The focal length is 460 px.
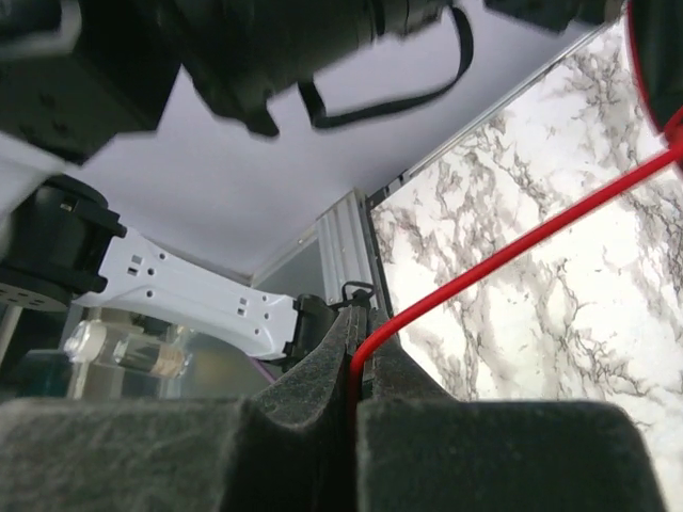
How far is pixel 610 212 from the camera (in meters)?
0.435

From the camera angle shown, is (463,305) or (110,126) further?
(463,305)

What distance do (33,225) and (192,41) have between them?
273 millimetres

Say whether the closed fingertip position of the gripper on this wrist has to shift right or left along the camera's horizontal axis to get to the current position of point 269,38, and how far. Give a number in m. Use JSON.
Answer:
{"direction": "left", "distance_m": 0.029}

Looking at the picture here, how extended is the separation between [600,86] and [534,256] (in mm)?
214

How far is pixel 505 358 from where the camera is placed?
460 millimetres

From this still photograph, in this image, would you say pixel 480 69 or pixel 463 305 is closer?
pixel 463 305

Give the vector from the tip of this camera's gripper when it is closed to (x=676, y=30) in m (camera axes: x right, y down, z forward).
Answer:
(0.124, -0.110, 0.022)

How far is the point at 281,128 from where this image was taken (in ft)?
2.175

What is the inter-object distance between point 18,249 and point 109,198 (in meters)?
0.424

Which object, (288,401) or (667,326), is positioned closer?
(288,401)

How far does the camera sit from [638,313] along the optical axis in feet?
1.254

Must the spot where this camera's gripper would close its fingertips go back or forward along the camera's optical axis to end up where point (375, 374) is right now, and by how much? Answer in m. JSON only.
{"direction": "back", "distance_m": 0.060}

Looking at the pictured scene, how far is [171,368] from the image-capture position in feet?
3.052

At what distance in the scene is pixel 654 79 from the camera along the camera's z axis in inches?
7.10

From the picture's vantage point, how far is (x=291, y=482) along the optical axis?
51 mm

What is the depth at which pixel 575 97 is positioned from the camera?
51.8 cm

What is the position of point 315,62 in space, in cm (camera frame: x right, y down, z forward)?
(-0.8, -5.9, 14.2)

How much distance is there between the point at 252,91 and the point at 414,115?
55.8 cm

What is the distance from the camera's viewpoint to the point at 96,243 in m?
0.373

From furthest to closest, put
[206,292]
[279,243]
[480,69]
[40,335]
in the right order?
1. [40,335]
2. [279,243]
3. [480,69]
4. [206,292]

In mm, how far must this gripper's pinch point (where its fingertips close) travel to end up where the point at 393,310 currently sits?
461

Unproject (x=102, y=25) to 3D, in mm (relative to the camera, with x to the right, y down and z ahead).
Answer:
(-66, -65, 135)

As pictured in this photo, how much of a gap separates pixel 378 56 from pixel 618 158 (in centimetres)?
31.4

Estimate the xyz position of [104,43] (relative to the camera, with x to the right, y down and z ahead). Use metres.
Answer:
(-0.067, -0.060, 0.137)

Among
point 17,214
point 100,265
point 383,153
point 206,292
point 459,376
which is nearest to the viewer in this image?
point 17,214

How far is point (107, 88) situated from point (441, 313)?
457mm
